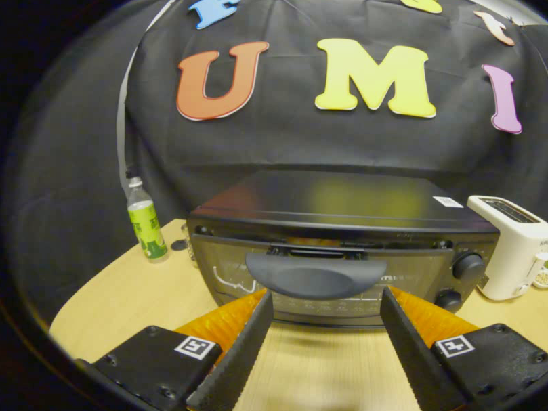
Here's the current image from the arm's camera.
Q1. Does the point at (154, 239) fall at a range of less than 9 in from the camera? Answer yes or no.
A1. No

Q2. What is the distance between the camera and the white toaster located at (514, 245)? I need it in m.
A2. 0.165 m

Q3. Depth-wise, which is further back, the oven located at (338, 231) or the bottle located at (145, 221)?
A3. The bottle

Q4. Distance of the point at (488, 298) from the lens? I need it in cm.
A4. 20.7 cm

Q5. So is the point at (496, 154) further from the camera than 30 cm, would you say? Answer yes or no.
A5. Yes

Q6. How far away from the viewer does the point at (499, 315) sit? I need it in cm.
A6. 16.3 cm

